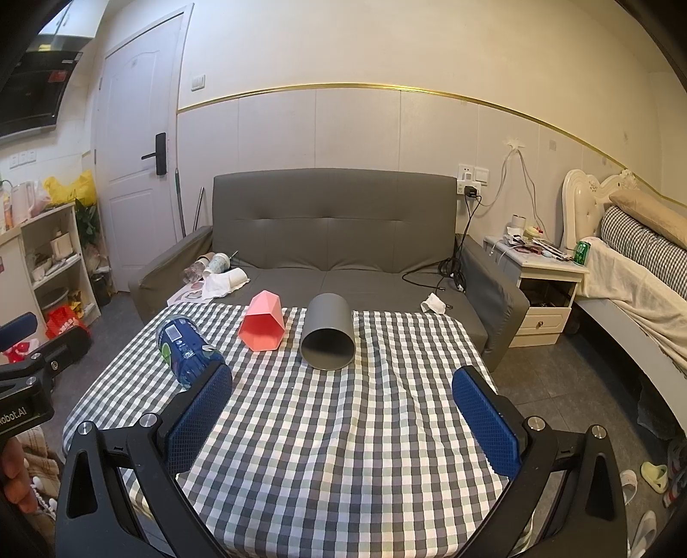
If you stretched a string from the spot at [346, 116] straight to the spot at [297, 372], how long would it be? Estimated: 115.3 centimetres.
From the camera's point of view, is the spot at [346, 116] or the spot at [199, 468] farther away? It would be the spot at [346, 116].
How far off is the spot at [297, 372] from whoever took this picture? The depth is 33.2 centimetres.
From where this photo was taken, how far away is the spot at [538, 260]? It's about 92.4 centimetres away.
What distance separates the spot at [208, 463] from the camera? Roughly 19.8 centimetres from the viewpoint.
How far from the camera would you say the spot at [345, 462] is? Somewhere near 21.8 centimetres.
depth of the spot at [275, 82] Estimated at 96.2 centimetres.
